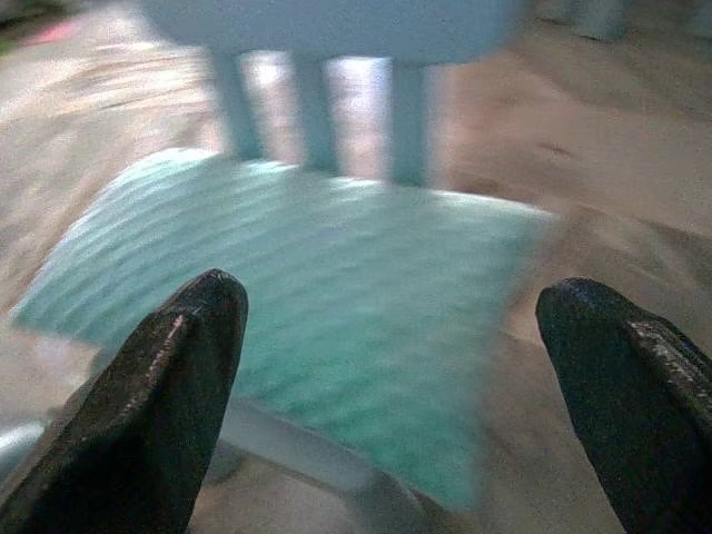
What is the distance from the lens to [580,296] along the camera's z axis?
0.088m

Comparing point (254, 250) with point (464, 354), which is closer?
point (464, 354)

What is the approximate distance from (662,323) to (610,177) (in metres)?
0.991

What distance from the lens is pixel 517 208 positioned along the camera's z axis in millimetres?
423

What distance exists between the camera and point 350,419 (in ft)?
1.077

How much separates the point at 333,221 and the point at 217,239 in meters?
0.107

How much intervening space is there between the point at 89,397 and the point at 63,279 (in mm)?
460

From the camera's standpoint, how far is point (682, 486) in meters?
0.063

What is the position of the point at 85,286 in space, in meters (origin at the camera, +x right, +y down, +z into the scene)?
(-0.260, 0.018, 0.431)

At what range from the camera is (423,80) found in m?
0.379

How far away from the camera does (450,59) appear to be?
353mm

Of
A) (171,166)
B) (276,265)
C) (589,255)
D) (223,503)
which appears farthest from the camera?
(589,255)

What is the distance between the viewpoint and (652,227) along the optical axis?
85.4cm

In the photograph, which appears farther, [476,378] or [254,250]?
[254,250]

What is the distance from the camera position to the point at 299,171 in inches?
18.40

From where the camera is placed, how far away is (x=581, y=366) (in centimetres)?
8.7

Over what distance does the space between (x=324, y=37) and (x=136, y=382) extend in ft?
1.250

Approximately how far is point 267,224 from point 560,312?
0.344 meters

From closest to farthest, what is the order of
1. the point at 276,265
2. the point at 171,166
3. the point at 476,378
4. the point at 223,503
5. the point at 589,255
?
the point at 476,378 < the point at 276,265 < the point at 171,166 < the point at 223,503 < the point at 589,255

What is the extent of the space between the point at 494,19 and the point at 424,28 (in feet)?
0.172

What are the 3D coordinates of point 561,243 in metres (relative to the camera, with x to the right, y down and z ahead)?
(0.395, -0.046, 0.858)

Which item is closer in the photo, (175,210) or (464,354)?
(464,354)

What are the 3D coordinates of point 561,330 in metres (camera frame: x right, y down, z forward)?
(0.044, 0.013, 0.095)
